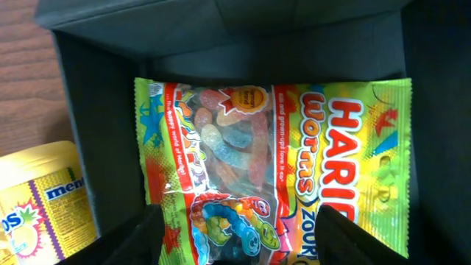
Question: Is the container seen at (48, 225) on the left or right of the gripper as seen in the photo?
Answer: Left.

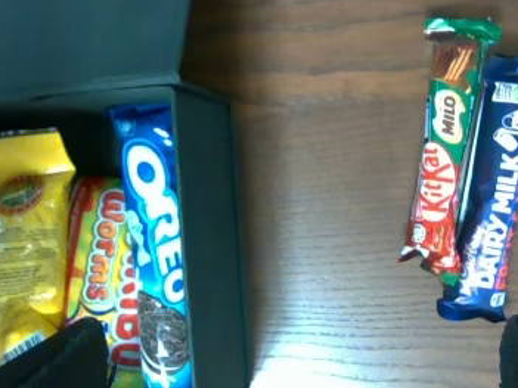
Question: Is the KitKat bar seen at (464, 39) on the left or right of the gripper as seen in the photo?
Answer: Right.

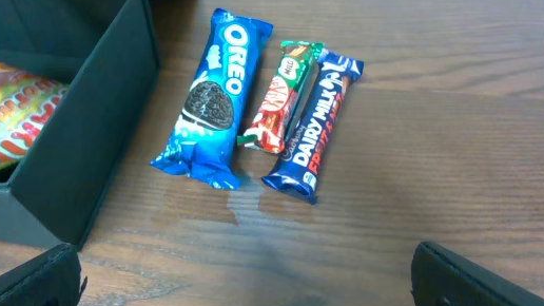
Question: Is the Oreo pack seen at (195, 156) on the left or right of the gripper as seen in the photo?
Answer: Left.

